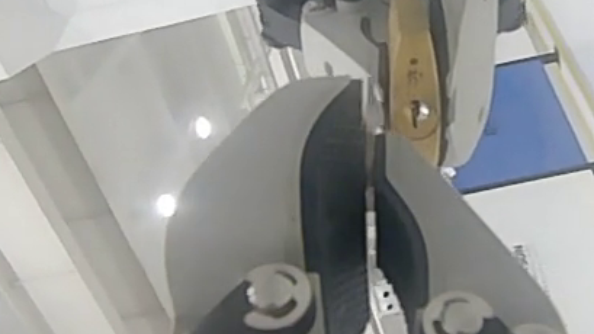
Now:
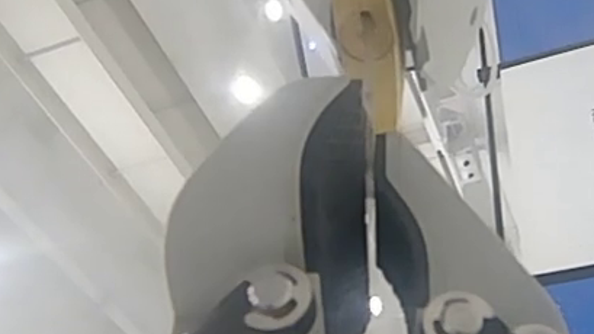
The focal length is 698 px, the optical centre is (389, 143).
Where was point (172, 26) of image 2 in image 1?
[95, 137]
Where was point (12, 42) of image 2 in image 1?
out of view
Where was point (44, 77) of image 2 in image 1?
out of view
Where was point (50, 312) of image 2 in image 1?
out of view
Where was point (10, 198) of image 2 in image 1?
out of view
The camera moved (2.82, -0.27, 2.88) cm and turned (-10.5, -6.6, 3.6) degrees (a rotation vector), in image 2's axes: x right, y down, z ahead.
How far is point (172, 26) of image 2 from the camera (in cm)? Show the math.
In image 1: (95, 137)
Lens distortion: small
Corrected for the turn = (95, 137) rotated by (10.5, 6.6, -3.6) degrees = (178, 26)
Shift in x = 178 - 172 = 6 px, too small to triangulate
Depth ~ 457.9 cm
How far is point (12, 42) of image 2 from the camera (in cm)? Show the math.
In image 1: out of view, so can't triangulate
Depth ~ 368.5 cm
